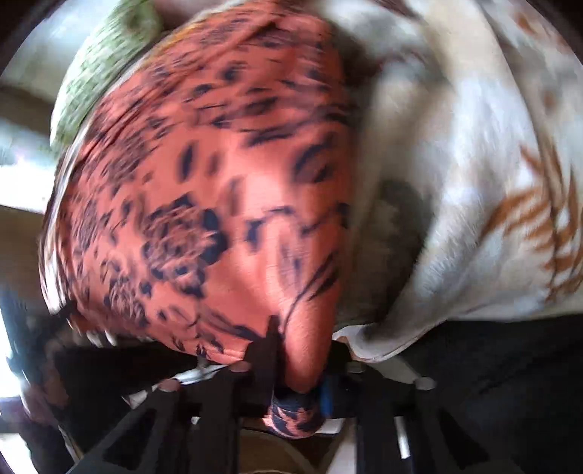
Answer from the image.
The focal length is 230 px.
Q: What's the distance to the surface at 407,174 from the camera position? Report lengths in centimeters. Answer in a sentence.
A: The surface at 407,174 has a depth from the camera of 10.2 cm.
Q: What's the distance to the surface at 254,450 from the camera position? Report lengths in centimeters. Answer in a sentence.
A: The surface at 254,450 has a depth from the camera of 20.0 cm.
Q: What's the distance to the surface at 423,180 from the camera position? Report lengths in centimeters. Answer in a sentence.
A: The surface at 423,180 has a depth from the camera of 9.9 cm.
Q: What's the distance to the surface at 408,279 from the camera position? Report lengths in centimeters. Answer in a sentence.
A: The surface at 408,279 has a depth from the camera of 10.5 cm.
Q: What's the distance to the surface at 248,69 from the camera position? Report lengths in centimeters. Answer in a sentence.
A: The surface at 248,69 has a depth from the camera of 14.5 cm.
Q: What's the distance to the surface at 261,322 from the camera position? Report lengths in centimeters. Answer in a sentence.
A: The surface at 261,322 has a depth from the camera of 12.0 cm.
